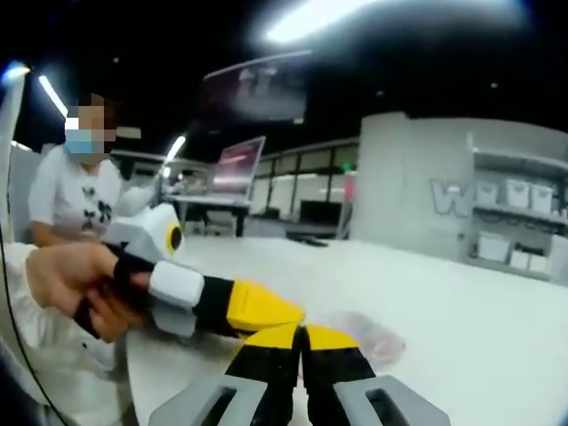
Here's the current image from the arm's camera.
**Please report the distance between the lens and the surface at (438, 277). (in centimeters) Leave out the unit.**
46.0

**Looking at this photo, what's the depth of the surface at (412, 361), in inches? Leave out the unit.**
5.0

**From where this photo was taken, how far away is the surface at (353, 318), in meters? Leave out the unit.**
0.225

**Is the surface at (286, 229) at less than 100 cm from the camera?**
no

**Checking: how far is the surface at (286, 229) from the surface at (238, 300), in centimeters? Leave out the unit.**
229.6

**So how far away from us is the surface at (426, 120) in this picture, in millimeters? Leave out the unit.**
2342

